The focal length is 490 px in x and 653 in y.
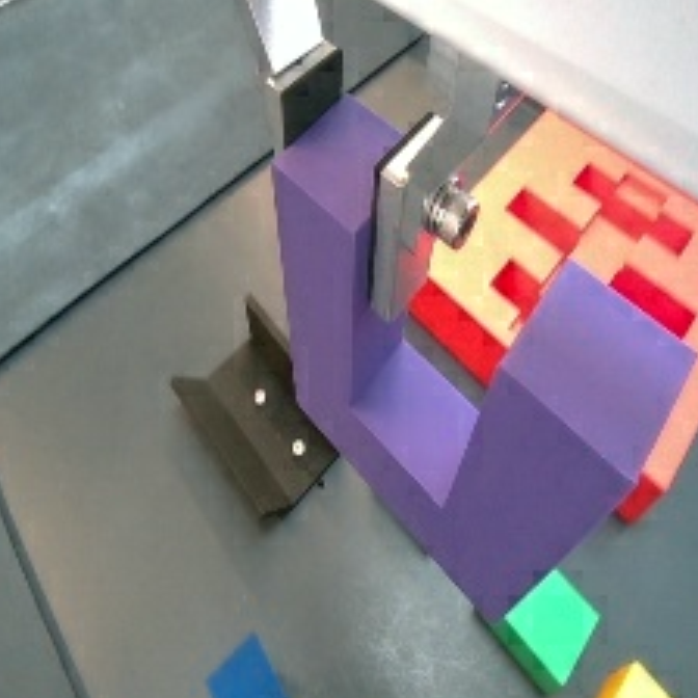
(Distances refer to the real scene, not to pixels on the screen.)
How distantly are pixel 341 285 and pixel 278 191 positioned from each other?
0.086ft

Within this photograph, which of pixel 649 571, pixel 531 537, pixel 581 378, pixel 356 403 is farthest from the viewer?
pixel 649 571

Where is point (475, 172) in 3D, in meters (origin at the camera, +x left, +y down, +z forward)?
(-0.143, -0.150, 0.558)

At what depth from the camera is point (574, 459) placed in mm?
101

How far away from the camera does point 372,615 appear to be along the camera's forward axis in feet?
1.16

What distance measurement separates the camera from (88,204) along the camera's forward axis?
0.47m

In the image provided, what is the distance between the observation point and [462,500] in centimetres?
14.4

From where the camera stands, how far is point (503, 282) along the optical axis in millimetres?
455

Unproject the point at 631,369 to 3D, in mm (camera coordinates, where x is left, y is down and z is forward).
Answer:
(-59, 3, 105)

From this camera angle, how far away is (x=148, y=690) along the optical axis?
329 mm

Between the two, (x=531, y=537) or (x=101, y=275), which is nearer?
(x=531, y=537)

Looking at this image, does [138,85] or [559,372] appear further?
[138,85]

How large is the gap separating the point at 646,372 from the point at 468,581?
0.292 ft

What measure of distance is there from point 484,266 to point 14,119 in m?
0.45

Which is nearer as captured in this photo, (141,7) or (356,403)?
(356,403)

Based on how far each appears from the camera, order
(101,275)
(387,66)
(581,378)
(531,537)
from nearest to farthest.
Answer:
(581,378) < (531,537) < (101,275) < (387,66)

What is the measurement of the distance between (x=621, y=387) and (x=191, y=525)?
0.35 meters

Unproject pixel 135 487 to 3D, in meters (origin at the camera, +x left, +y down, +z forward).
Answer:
(0.176, 0.086, 0.392)

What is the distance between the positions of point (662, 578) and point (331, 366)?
0.34 m

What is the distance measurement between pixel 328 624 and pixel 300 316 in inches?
9.70

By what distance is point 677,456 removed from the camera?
0.35m

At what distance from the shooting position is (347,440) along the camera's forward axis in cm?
18.8

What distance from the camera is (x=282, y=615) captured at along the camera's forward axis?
35.3 cm
